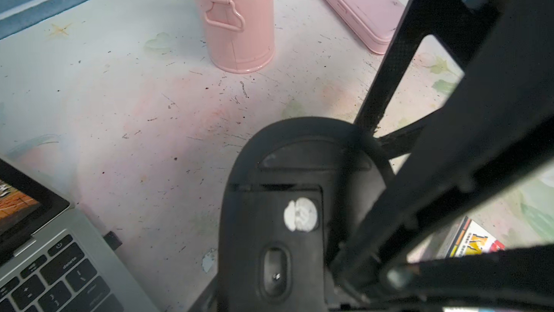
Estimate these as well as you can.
<question>Camera distance of the laptop? (Unit: inches)</question>
<answer>About 7.7 inches</answer>
<question>teleop check: sideways distance from claw to the laptop? (Unit: inches)</question>
<answer>Left: 8.1 inches</answer>
<question>Where does the laptop lie vertically with respect to the gripper's line of approach, according to the wrist camera? (Unit: inches)</question>
<answer>Down: 4.0 inches</answer>
